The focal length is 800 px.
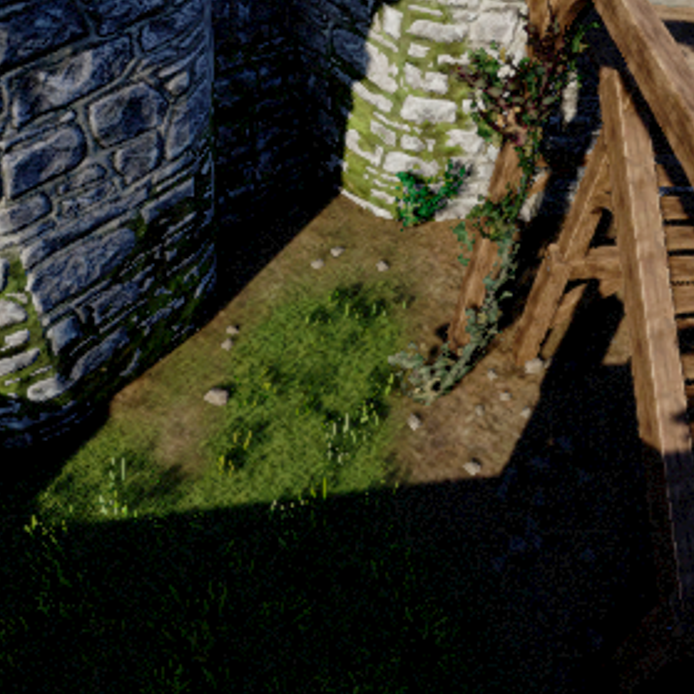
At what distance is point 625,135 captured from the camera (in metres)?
8.85

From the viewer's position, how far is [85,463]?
12032mm

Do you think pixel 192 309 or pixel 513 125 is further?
pixel 192 309

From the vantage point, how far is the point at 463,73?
25.5 feet

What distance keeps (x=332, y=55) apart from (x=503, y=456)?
23.3 ft

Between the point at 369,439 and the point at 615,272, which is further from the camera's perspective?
the point at 369,439

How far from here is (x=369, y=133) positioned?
1376 cm

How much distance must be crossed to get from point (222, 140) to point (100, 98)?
15.9 ft

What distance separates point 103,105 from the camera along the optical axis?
880 cm

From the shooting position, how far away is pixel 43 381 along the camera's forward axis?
11222 millimetres

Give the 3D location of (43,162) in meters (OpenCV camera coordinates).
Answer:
(-3.01, -1.94, 8.73)

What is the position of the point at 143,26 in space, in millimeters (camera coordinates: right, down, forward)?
(-2098, -3370, 8460)

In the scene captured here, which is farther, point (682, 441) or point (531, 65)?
point (682, 441)

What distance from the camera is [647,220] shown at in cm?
879

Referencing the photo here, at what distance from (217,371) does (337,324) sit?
6.45 ft

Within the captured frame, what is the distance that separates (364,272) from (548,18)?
725 cm

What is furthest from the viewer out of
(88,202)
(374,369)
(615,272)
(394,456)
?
(374,369)

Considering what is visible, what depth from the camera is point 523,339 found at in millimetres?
12709

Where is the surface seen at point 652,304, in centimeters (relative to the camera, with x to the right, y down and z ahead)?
(348, -45, 870)

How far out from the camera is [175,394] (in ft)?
41.6

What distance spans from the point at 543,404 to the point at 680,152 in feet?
26.4

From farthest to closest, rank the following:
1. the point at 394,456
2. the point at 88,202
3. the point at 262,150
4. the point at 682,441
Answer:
the point at 262,150 > the point at 394,456 > the point at 88,202 > the point at 682,441

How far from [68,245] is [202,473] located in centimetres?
379
